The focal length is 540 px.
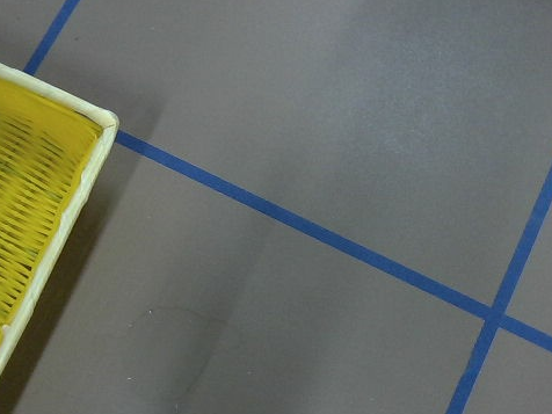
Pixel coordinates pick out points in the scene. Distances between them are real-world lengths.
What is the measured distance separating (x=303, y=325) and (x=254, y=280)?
4.8 cm

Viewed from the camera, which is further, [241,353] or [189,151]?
[189,151]

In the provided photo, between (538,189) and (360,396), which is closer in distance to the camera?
(360,396)

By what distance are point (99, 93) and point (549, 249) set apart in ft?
1.180

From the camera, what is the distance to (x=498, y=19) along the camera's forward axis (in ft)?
1.399

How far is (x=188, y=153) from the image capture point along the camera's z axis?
41.1 centimetres

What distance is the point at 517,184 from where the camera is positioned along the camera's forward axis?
40.0 centimetres

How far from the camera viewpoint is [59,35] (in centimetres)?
43.3

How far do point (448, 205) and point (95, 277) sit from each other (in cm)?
26.6

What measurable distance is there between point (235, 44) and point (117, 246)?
0.183m

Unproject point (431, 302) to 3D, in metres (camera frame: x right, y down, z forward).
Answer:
(0.112, 0.068, 0.385)

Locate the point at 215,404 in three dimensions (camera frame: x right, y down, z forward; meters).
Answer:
(-0.043, 0.140, 0.375)

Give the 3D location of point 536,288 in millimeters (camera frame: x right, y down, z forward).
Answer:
(186, 58, 385)

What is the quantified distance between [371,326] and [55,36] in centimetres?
33.8

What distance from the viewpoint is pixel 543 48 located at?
1.379ft

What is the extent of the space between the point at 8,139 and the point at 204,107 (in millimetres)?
151

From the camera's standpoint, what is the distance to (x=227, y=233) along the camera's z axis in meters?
0.398

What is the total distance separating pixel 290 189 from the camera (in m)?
0.404

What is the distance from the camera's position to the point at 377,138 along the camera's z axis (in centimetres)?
41.0

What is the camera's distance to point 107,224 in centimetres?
40.0
